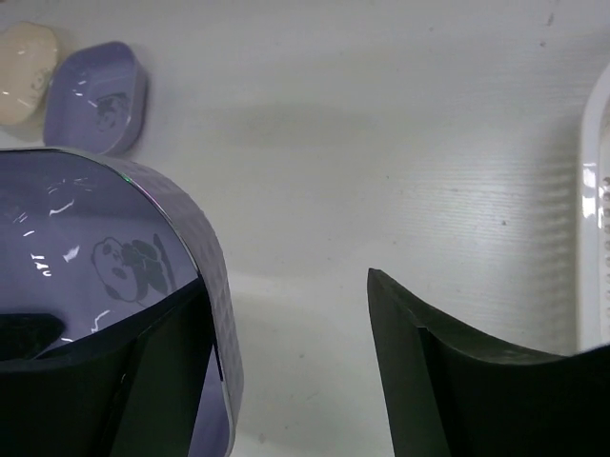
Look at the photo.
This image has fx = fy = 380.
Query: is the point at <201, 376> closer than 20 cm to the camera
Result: Yes
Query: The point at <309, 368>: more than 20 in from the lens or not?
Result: No
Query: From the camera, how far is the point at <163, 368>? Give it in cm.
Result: 9.2 cm
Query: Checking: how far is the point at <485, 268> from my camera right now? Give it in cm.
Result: 29.3 cm
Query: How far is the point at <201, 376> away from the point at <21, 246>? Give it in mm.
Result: 130 mm
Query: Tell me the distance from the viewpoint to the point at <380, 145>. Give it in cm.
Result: 34.0 cm
